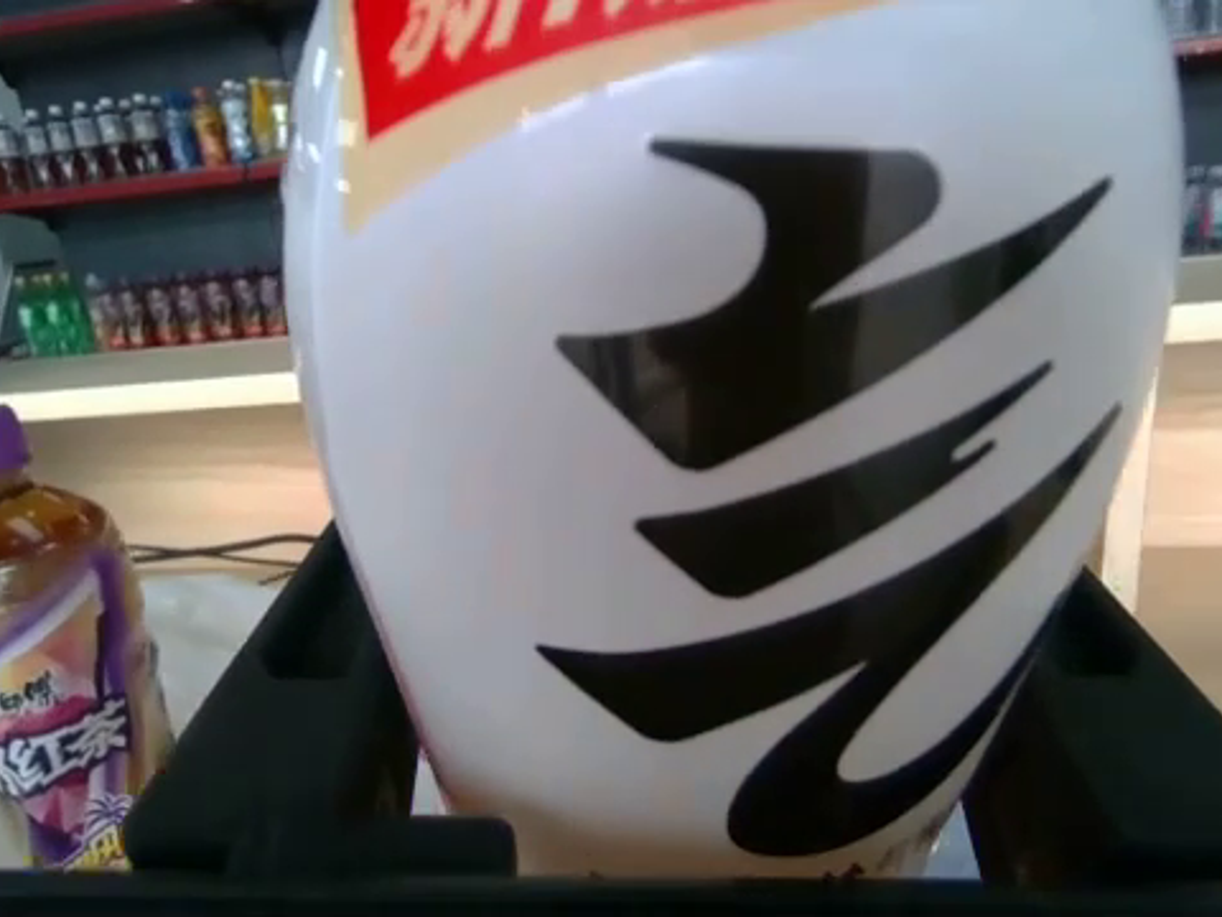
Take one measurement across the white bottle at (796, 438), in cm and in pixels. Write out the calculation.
Real size ≈ 6.2 cm
Opposite edges: (316, 438), (1129, 438)
Apparent size = 1129 - 316 = 813 px
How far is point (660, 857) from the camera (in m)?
0.075
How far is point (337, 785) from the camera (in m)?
0.069
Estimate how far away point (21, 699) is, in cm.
24.6
